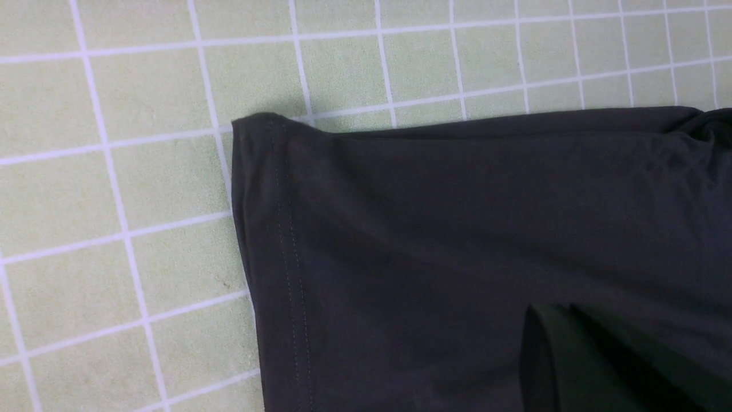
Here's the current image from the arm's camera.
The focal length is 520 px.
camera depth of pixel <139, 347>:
23.0 centimeters
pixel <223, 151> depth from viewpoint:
24.4 centimeters
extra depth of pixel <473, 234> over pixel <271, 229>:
5.4 centimeters
